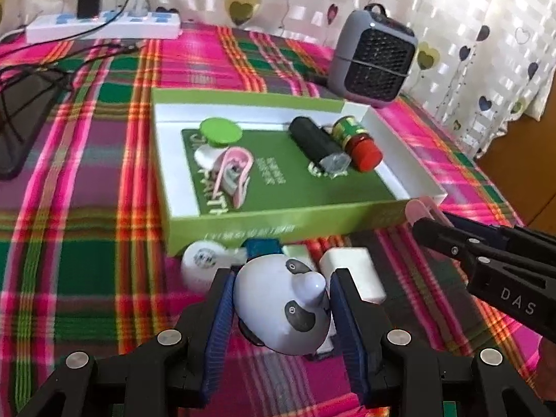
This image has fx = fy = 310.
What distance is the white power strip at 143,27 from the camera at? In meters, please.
approximately 0.388 meters

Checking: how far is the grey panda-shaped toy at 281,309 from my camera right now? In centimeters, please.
approximately 10.4 centimeters

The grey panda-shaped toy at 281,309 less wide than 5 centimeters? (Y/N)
Y

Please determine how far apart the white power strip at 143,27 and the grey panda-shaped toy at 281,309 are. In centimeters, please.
approximately 45.4 centimeters

